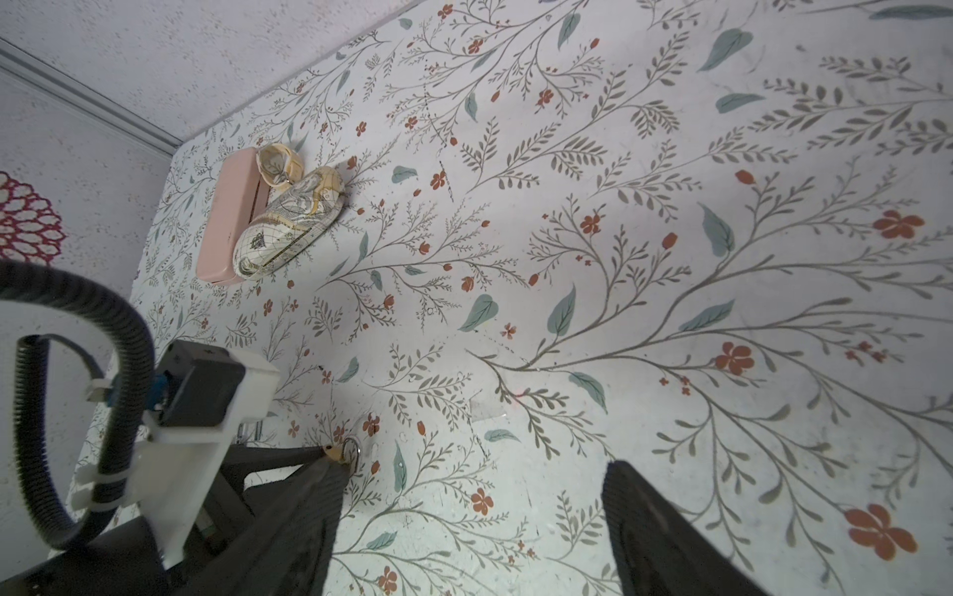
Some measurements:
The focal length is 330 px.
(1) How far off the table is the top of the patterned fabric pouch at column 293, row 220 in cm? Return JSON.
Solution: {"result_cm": 3.9}
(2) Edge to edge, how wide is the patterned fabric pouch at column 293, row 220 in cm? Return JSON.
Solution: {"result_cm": 5.6}
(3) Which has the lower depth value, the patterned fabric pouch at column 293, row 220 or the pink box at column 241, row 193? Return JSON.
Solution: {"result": "patterned fabric pouch"}
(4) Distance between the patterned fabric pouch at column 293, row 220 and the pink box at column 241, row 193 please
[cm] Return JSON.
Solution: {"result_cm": 13.6}
